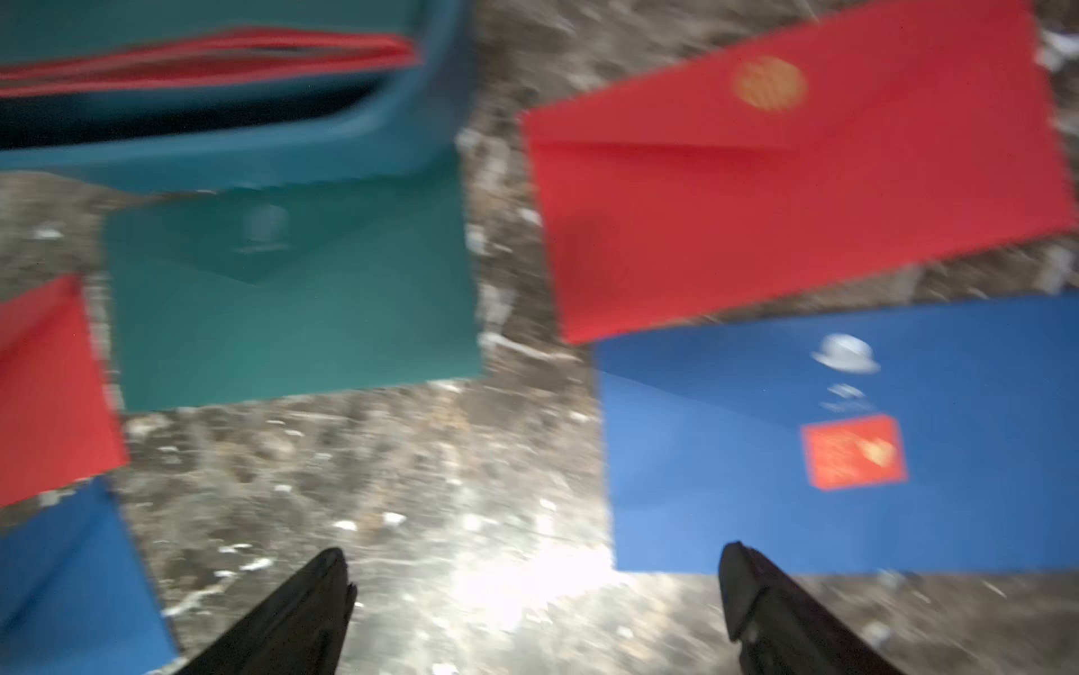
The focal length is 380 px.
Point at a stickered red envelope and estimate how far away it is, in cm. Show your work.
Location: (805, 205)
Endpoints: (766, 36), (824, 284)
Span in the image = √((824 − 766)² + (284 − 36)²) = 255 px
Physical span ≈ 11.1 cm
Depth = focal length × physical span / span in the image = 380 × 11.1 / 255 = 16.5 cm
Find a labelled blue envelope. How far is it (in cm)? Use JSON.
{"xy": [729, 467], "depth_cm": 18.1}
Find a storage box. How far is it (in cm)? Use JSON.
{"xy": [232, 159], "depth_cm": 15.2}
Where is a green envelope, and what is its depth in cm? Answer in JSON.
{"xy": [291, 316], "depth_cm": 20.8}
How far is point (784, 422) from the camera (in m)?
0.177
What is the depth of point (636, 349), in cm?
18.6
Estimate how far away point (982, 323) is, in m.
0.167
